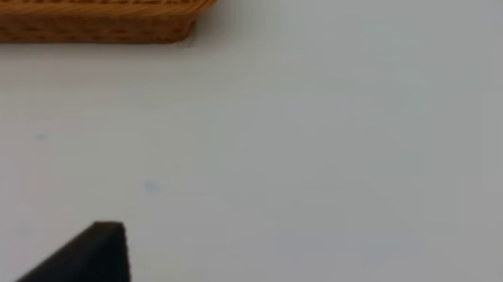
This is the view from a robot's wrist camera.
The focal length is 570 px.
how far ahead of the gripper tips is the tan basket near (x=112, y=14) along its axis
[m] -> about 0.355 metres
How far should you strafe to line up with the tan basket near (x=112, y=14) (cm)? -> left: 15.5 centimetres
